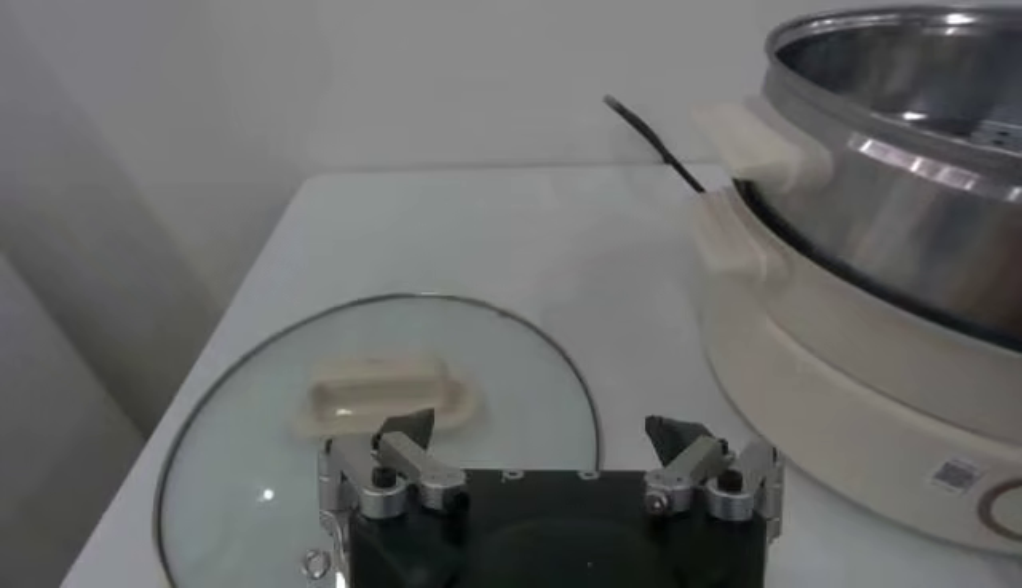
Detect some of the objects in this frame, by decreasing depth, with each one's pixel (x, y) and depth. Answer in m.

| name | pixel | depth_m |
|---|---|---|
| stainless steel steamer pot | [914, 114] | 0.371 |
| glass pot lid | [237, 500] | 0.307 |
| cream electric cooker | [863, 256] | 0.238 |

